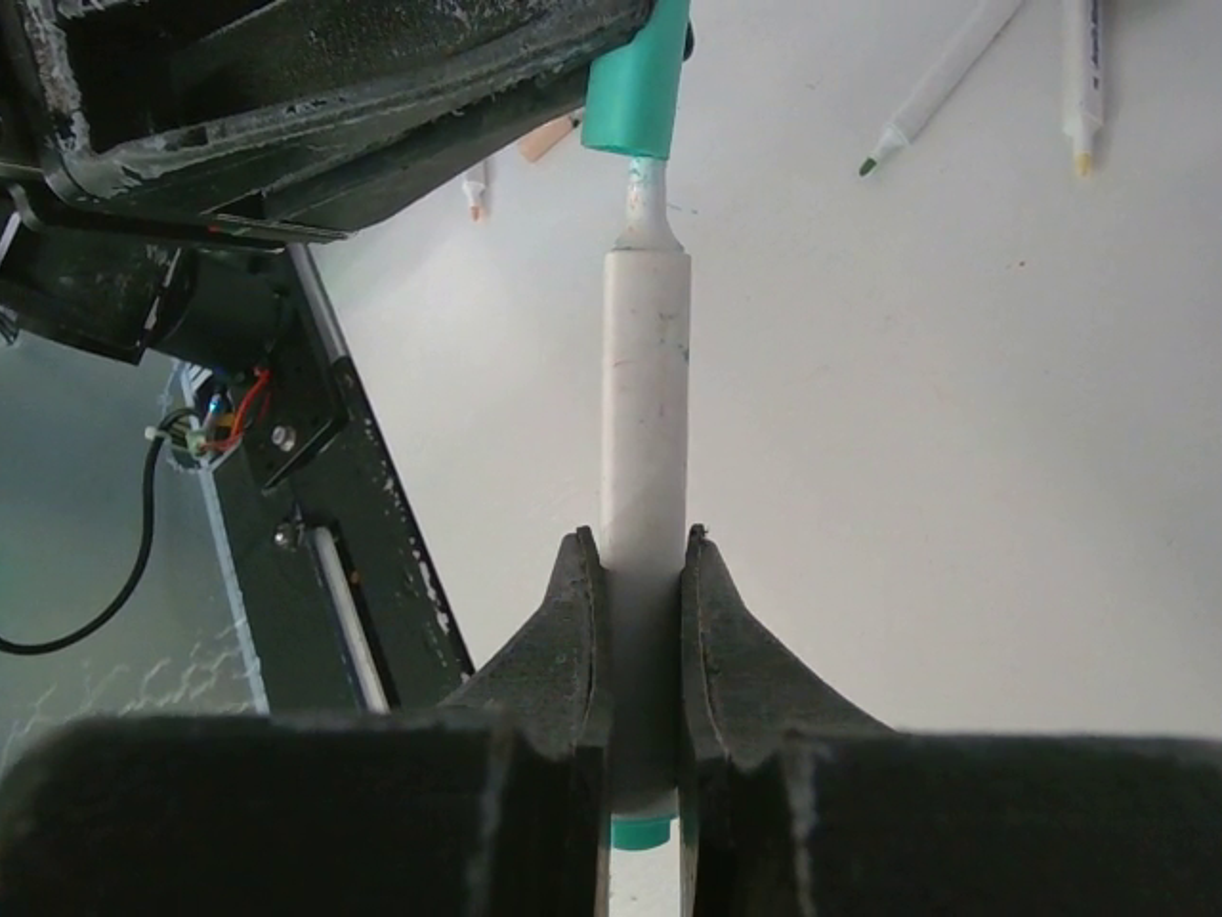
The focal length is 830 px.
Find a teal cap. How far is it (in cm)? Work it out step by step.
Position in the image: (629, 115)
Edge pixels: (593, 69), (678, 81)
Apparent size = √((678 - 593)² + (81 - 69)²) = 86 px
Real size ≈ 1.2 cm
Depth = focal length × real size / apparent size = 830 × 1.2 / 86 = 11.6 cm
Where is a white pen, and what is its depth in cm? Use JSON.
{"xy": [1085, 67], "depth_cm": 29.0}
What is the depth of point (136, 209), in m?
0.12
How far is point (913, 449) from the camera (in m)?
0.29
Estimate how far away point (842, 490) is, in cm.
30.4
